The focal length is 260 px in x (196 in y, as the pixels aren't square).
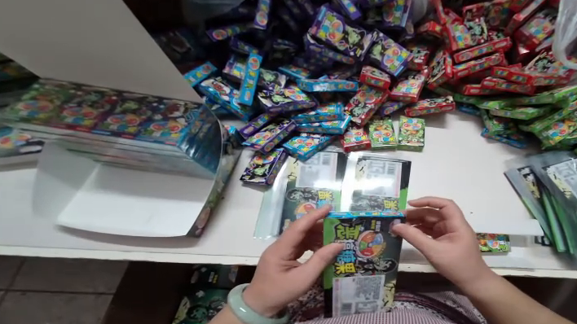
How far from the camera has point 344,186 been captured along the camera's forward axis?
40.7 centimetres

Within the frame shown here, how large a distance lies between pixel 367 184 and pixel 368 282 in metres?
0.199

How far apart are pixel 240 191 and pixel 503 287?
39.1cm

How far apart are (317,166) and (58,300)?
4.191 ft

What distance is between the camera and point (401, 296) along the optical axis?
0.292 m

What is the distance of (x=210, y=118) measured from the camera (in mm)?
421

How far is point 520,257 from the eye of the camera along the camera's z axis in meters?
0.276

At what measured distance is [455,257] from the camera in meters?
0.196

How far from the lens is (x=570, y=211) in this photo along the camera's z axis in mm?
273

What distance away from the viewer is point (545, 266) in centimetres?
25.5

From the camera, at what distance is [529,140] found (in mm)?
382

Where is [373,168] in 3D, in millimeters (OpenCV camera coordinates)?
(135, 10, 415)

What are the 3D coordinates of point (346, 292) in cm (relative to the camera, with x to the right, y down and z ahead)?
(5.9, 19.6, 26.6)

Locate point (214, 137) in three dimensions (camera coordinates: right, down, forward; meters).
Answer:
(-0.090, -0.038, 0.424)

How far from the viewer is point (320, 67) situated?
1.662ft
